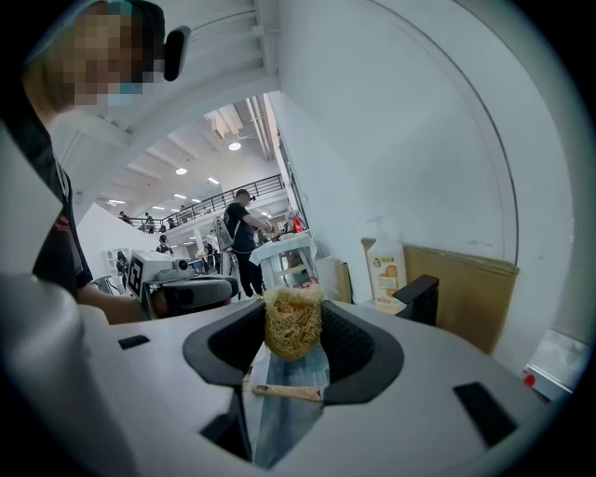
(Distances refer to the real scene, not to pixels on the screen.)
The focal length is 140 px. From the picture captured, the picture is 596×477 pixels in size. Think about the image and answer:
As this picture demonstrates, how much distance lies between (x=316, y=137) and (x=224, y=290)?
1110mm

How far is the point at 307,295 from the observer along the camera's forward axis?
0.342 feet

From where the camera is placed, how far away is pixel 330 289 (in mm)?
1244

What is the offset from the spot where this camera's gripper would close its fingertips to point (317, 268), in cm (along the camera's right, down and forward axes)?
(20.5, 28.1, 118.1)

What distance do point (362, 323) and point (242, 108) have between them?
581.0cm

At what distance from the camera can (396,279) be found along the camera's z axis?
1.091ft

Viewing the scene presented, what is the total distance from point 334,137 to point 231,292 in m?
0.829

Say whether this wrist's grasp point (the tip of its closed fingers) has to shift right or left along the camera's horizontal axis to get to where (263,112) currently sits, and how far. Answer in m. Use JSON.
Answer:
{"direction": "left", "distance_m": 1.102}

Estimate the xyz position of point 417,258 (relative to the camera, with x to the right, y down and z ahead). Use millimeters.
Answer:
(337, 70, 314)

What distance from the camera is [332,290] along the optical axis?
123.6cm

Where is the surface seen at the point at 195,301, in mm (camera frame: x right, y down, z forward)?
(-124, 84, 141)

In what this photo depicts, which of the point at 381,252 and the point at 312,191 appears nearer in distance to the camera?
the point at 381,252

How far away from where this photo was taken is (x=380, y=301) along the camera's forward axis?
1.250 feet

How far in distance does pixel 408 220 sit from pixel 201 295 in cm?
51.9

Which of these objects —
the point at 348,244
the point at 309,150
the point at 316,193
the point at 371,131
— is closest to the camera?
the point at 371,131

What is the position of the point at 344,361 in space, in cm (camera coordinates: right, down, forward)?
(3.2, 8.5, 7.2)

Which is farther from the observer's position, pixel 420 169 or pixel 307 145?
pixel 307 145

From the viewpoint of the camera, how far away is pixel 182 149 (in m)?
4.028

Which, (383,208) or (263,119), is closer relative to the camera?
(383,208)

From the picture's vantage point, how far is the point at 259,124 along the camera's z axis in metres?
4.269

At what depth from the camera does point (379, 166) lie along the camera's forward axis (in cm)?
42.2

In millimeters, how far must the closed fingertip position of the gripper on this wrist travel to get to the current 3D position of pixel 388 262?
354

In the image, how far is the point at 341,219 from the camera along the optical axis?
36.55 inches

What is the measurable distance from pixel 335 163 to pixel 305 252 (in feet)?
3.032

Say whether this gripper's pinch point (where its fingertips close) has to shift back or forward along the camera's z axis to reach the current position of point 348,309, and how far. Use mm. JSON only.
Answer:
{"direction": "back", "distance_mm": 24}

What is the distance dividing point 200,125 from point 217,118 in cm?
70.1

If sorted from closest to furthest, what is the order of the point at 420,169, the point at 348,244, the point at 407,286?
1. the point at 407,286
2. the point at 420,169
3. the point at 348,244
